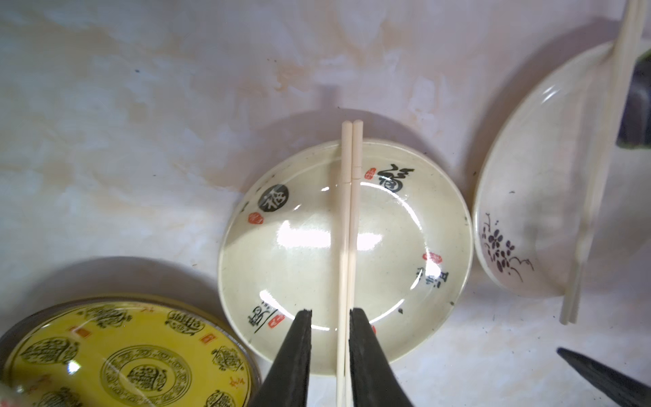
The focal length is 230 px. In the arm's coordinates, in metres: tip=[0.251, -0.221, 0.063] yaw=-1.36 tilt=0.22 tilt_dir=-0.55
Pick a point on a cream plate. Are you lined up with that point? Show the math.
Cream plate: at (279, 256)
Spot straight below the gripper: (315, 254)
Offset right in the picture ≈ -0.022 m
Offset up in the picture ≈ 0.002 m
Picture right, in the arm's axes = (cos(yaw), sin(yaw)) = (cos(-1.36), sin(-1.36)) = (0.209, -0.978)
Picture up, in the arm's axes = (-sin(yaw), cos(yaw)) = (0.978, 0.209)
Move = offset right · picture right + offset up · picture up = -0.022 · (0.209, -0.978) + 0.002 · (0.978, 0.209) = (-0.003, 0.022) m
Goal = tip + move = (0.251, -0.221) + (-0.003, 0.022) = (0.248, -0.199) m
Length of the move = √((-0.003)² + 0.022²) = 0.022 m
Lined up (within 0.02 m)? 0.022 ≥ 0.02, so no
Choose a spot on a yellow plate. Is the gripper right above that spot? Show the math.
Yellow plate: at (105, 352)
Spot straight below the gripper: (315, 254)
Offset right in the picture ≈ -0.135 m
Offset up in the picture ≈ -0.054 m
Picture right, in the arm's axes = (cos(yaw), sin(yaw)) = (cos(-1.36), sin(-1.36)) = (0.209, -0.978)
Picture up, in the arm's axes = (-sin(yaw), cos(yaw)) = (0.978, 0.209)
Move = offset right · picture right + offset up · picture up = -0.135 · (0.209, -0.978) + (-0.054) · (0.978, 0.209) = (-0.081, 0.121) m
Goal = tip + move = (0.251, -0.221) + (-0.081, 0.121) = (0.170, -0.100) m
Length of the move = √((-0.081)² + 0.121²) = 0.146 m
Lined up (within 0.02 m)? 0.146 ≥ 0.02, so no
